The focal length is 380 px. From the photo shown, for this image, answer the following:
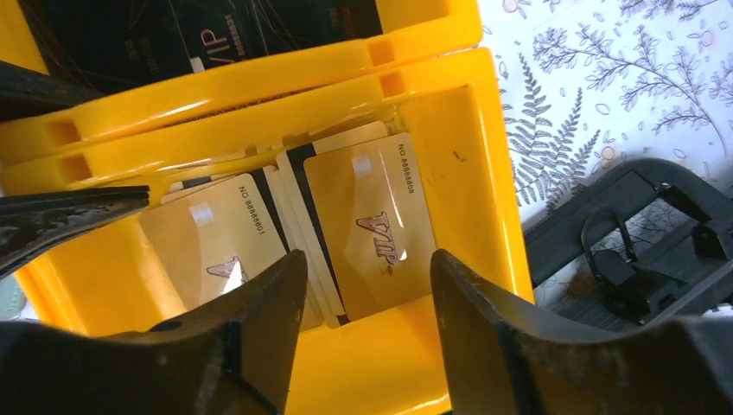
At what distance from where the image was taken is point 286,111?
109mm

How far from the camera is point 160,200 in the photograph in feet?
0.557

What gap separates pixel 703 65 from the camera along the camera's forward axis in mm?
229

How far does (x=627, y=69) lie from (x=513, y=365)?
22.8 centimetres

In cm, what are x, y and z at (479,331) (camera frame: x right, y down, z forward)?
(2.5, 2.7, 8.5)

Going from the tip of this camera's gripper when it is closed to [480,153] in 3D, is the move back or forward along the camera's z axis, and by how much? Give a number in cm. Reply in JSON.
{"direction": "back", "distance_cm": 2.2}

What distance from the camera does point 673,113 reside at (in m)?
0.230

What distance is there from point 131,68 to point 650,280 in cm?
27.1

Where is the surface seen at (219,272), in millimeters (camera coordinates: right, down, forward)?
(-72, 29, 178)

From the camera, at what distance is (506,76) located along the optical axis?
0.667 ft

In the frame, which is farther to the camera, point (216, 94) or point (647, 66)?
point (647, 66)

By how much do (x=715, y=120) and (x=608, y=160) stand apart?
0.267 feet

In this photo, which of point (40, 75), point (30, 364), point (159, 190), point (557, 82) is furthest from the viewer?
point (557, 82)

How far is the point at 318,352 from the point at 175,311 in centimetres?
7.2

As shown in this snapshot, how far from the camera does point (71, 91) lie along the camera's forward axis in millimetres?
103

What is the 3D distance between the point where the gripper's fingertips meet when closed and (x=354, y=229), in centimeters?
4.0

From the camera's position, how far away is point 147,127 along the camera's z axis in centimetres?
10.2

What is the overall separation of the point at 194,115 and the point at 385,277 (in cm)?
12.4

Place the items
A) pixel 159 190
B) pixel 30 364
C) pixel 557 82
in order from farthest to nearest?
pixel 557 82 → pixel 159 190 → pixel 30 364

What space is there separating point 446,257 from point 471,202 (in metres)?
0.027

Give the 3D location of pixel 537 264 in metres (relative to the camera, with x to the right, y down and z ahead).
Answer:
(0.091, 0.029, 0.202)

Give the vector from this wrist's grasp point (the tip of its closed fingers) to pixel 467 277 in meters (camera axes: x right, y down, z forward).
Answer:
(0.029, 0.001, -0.039)

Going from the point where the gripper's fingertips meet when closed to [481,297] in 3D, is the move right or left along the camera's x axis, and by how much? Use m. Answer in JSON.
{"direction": "right", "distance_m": 0.029}

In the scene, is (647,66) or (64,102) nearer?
(64,102)

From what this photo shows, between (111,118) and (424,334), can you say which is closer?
(111,118)

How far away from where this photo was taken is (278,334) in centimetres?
10.6

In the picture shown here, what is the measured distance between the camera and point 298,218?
0.598ft
